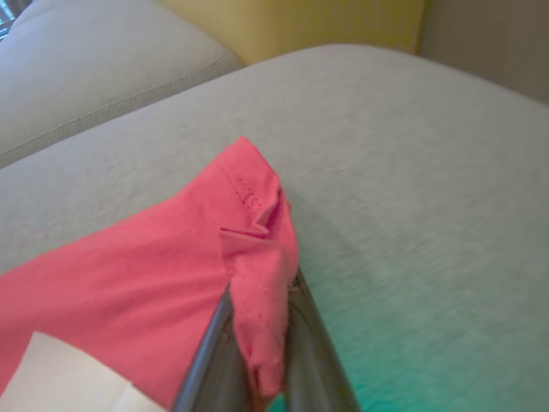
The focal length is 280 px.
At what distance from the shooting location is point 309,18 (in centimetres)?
41.8

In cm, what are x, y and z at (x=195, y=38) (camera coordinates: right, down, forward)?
(-12.3, -26.0, 44.9)

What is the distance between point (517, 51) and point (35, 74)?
29.62 inches

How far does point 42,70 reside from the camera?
435 millimetres

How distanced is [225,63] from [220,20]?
0.12 m

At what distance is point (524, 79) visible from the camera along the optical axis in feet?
1.51

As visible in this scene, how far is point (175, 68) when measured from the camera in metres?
0.41

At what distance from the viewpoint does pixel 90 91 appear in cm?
39.0

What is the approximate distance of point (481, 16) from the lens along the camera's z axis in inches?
18.19

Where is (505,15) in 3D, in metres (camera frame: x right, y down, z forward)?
(0.346, -0.287, 0.437)

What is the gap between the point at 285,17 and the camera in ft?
1.39

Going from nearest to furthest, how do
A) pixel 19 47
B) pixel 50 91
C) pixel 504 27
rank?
pixel 50 91 < pixel 504 27 < pixel 19 47

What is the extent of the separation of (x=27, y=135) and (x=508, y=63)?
0.73 m

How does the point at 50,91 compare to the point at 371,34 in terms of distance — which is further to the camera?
the point at 371,34

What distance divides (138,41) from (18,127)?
21.8cm

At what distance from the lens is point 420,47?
523 mm
